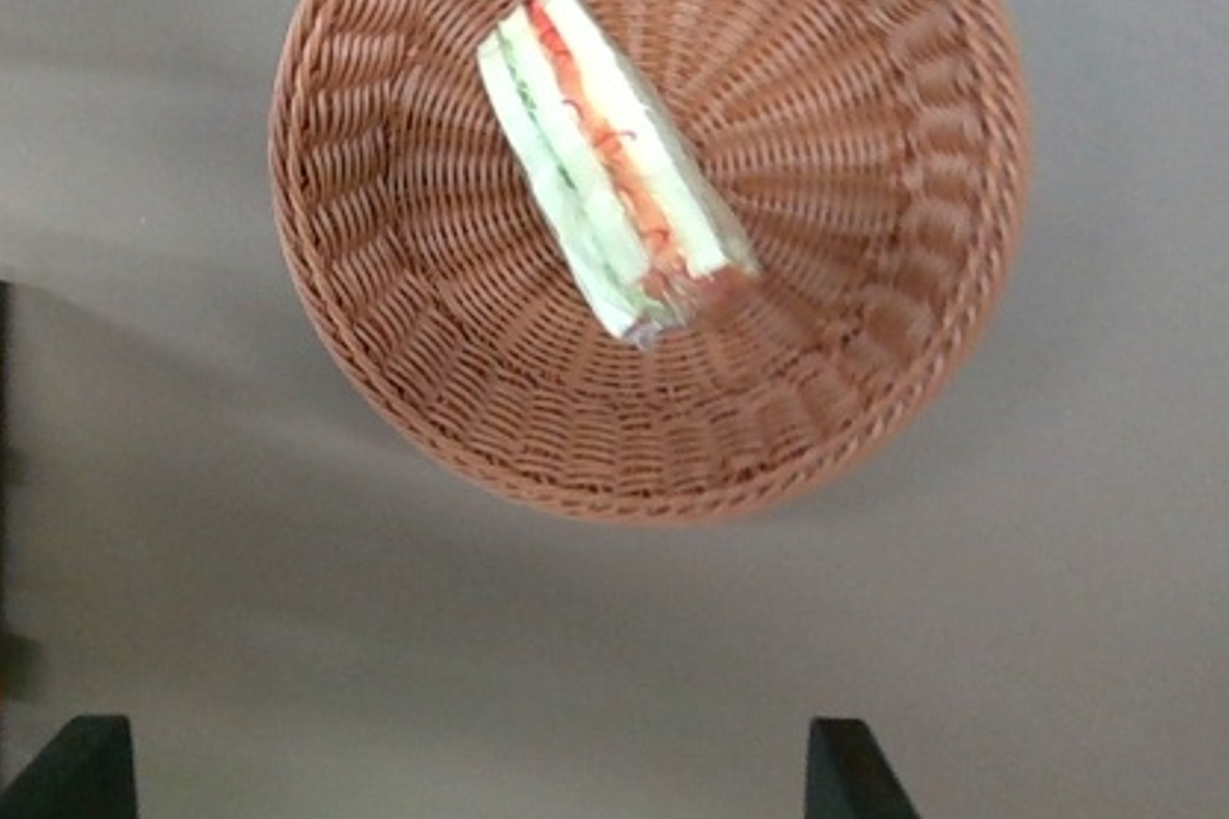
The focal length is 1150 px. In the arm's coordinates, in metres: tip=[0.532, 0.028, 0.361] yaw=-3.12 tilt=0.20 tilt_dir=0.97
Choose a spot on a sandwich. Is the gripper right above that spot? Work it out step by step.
Sandwich: pixel (611, 181)
Where the gripper would land: (604, 299)
Gap right in the picture ≈ 0.001 m
Gap up in the picture ≈ 0.036 m
Picture right, in the arm's axes = (cos(yaw), sin(yaw)) = (cos(-3.12), sin(-3.12)) = (-1.000, -0.022)
Picture up, in the arm's axes = (-sin(yaw), cos(yaw)) = (0.022, -1.000)
Move = gap right × picture right + gap up × picture up = 0.001 × (-1.000, -0.022) + 0.036 × (0.022, -1.000) = (0.000, -0.036) m
Target = tip + move = (0.532, 0.028) + (0.000, -0.036) = (0.532, -0.008) m
Length of the move = √(0.000² + (-0.036)²) = 0.036 m
Lined up (within 0.02 m)? 0.036 ≥ 0.02, so no
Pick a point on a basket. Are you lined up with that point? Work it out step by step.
Basket: pixel (865, 86)
Where the gripper would land: (604, 299)
Gap right in the picture ≈ 0.097 m
Gap up in the picture ≈ 0.061 m
Picture right, in the arm's axes = (cos(yaw), sin(yaw)) = (cos(-3.12), sin(-3.12)) = (-1.000, -0.022)
Picture up, in the arm's axes = (-sin(yaw), cos(yaw)) = (0.022, -1.000)
Move = gap right × picture right + gap up × picture up = 0.097 × (-1.000, -0.022) + 0.061 × (0.022, -1.000) = (-0.096, -0.063) m
Target = tip + move = (0.532, 0.028) + (-0.096, -0.063) = (0.436, -0.035) m
Length of the move = √((-0.096)² + (-0.063)²) = 0.115 m
Lined up (within 0.02 m)? 0.115 ≥ 0.02, so no
